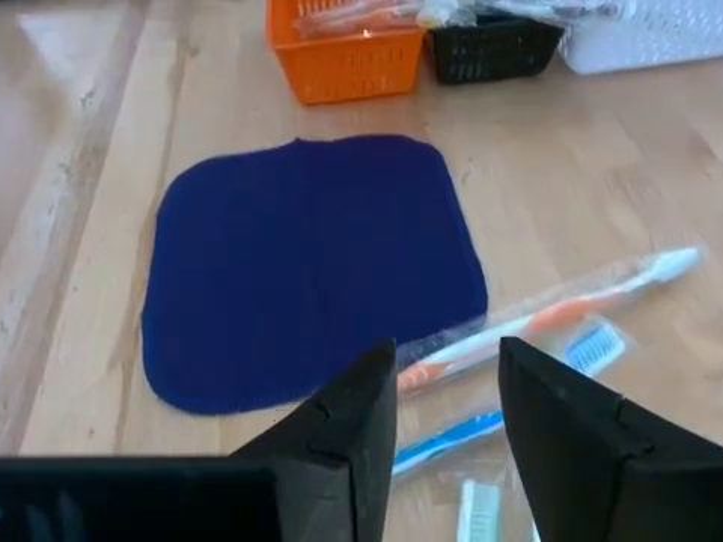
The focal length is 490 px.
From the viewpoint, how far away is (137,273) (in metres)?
0.297

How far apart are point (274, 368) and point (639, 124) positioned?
30.1 centimetres

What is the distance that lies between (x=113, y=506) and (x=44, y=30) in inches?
23.55

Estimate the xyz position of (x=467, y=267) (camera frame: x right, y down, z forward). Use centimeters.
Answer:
(6.1, -0.2, 27.3)

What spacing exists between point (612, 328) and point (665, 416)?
0.157 feet

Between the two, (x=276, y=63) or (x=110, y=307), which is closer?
(x=110, y=307)

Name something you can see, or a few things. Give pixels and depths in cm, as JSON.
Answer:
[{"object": "orange handle", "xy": [547, 319], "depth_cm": 24.9}]

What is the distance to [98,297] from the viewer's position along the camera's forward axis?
28.9 centimetres

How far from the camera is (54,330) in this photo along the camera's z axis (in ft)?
0.910

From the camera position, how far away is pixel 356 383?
0.262 ft

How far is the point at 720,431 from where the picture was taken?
20.6cm

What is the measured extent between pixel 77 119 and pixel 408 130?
0.262 m

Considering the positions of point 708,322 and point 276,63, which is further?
point 276,63

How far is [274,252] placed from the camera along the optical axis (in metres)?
0.294

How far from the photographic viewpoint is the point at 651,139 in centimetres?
32.5

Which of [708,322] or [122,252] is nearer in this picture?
[708,322]

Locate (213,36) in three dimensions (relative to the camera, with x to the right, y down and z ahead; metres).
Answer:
(-0.136, -0.217, 0.461)

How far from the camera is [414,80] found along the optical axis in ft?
1.279
